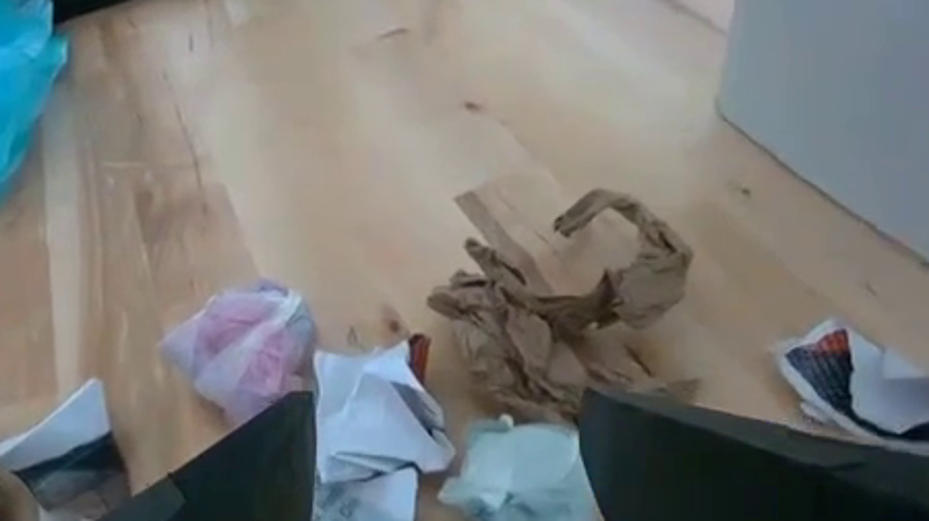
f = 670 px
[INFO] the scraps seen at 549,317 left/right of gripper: right
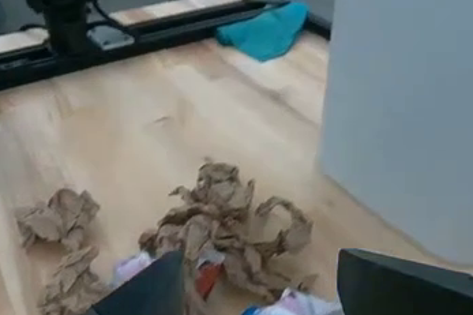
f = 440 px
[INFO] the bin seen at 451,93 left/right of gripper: right
